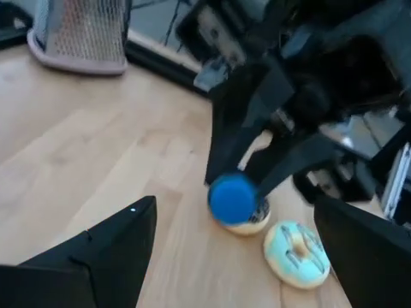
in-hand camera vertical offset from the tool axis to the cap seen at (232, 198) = Up: 4 mm
